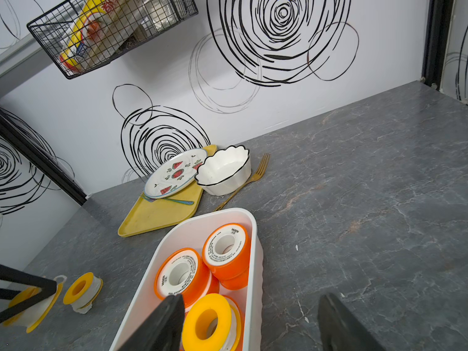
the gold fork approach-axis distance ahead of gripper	36 cm
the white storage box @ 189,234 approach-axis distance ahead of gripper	21 cm
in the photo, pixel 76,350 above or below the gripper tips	below
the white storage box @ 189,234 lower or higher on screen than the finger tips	higher
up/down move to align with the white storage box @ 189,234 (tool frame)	down: 13 cm
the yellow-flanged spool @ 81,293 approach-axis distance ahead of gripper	19 cm
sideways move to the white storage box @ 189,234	left: 10 cm
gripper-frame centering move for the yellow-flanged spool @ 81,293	left: 31 cm, down: 24 cm
